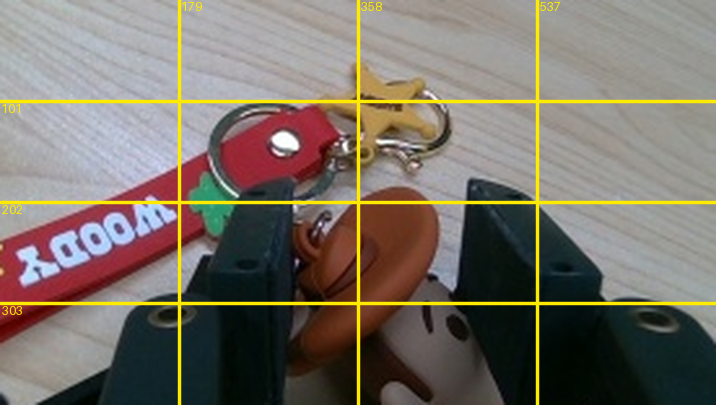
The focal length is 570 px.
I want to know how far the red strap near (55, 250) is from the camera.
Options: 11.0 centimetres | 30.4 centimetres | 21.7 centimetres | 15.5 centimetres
11.0 centimetres
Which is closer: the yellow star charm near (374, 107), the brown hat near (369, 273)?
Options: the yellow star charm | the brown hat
the brown hat
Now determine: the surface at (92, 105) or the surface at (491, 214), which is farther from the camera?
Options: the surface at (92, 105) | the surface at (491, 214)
the surface at (92, 105)
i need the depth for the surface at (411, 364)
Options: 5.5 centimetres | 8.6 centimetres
8.6 centimetres
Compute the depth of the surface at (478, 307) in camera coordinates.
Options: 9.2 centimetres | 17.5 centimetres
9.2 centimetres
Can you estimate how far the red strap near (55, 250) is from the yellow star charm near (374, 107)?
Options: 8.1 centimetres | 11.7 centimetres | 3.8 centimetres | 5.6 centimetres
8.1 centimetres
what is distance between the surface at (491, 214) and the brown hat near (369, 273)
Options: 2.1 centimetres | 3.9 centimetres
2.1 centimetres
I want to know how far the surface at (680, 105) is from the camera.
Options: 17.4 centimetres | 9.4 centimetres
17.4 centimetres
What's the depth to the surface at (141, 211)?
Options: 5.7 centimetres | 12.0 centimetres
12.0 centimetres
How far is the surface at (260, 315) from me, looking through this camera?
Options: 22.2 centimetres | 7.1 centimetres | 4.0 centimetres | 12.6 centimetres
7.1 centimetres
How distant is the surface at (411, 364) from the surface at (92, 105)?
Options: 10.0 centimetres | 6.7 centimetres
10.0 centimetres
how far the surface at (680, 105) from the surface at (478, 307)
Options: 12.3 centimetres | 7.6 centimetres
12.3 centimetres
